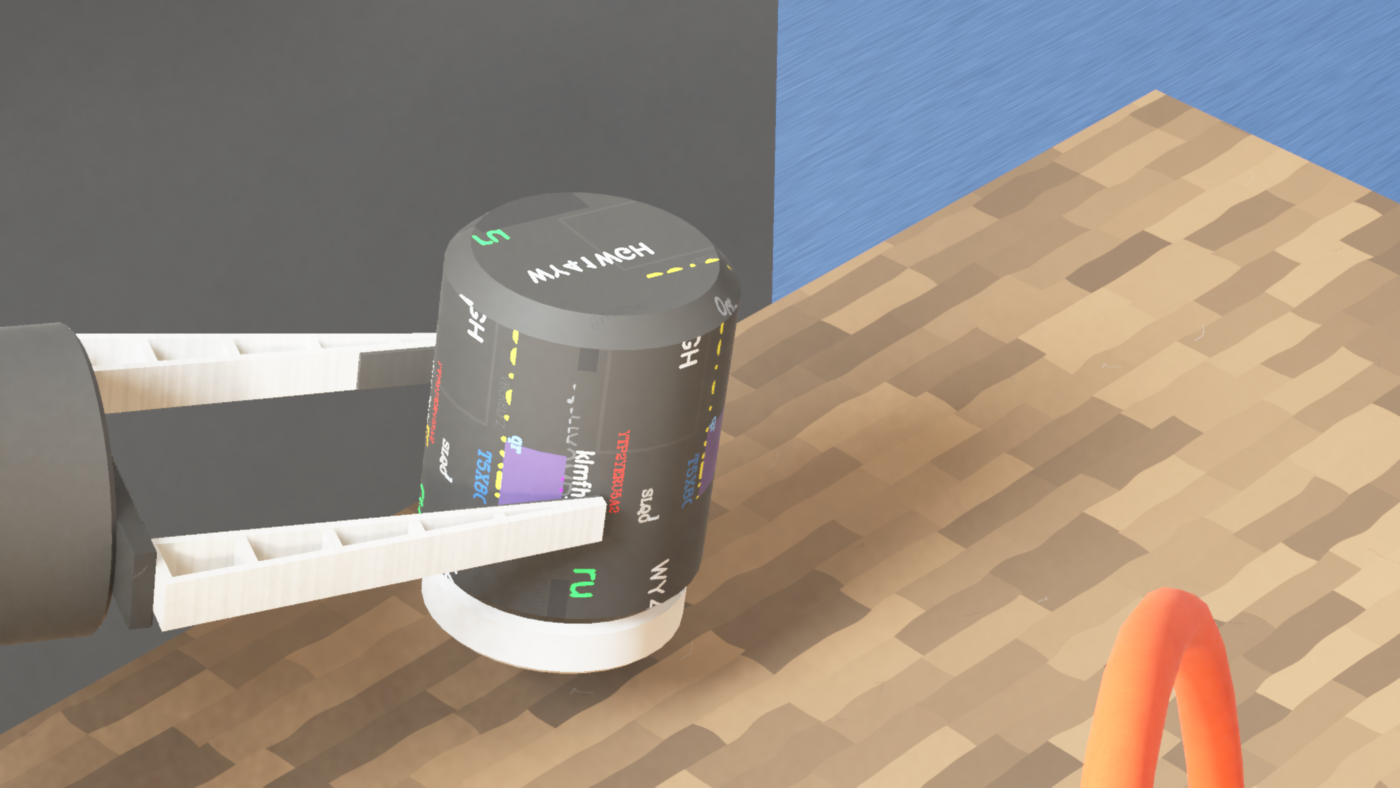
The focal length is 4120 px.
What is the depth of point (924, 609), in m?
1.110
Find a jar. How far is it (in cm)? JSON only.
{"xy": [579, 407], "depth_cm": 99.1}
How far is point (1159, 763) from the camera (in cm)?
105.8
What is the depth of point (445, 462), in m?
1.019
